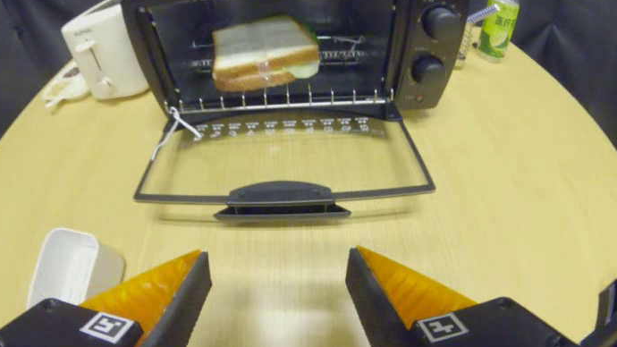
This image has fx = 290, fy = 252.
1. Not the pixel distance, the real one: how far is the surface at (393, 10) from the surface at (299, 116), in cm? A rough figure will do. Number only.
17
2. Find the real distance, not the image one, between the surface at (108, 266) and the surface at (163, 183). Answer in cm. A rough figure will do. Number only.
11
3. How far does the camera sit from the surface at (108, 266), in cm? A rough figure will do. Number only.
17
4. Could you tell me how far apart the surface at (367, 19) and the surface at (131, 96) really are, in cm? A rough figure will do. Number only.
35
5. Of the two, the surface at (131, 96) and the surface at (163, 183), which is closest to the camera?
surface at (163, 183)
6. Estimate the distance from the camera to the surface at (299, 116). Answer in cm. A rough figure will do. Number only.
32
